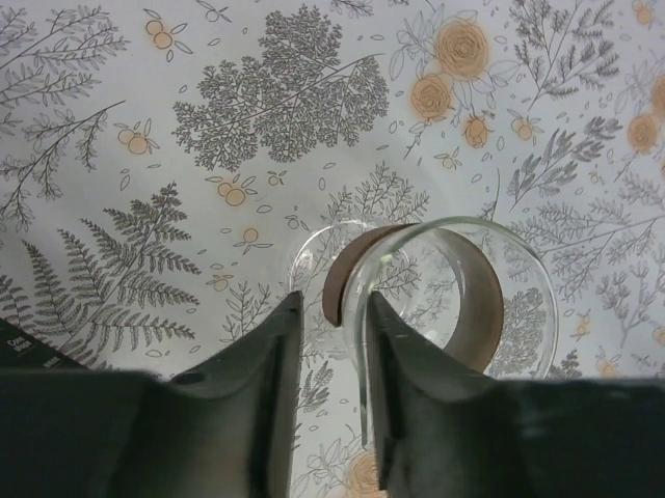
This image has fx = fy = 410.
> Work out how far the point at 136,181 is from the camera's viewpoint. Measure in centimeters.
Approx. 22.7 cm
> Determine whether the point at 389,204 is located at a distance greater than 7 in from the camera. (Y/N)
Y
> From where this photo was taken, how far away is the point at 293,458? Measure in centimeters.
Approx. 25.3 cm
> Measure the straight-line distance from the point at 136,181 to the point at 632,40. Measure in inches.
Approx. 14.3 in
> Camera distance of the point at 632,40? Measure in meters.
Approx. 0.303 m
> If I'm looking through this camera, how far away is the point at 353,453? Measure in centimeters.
Approx. 26.3 cm
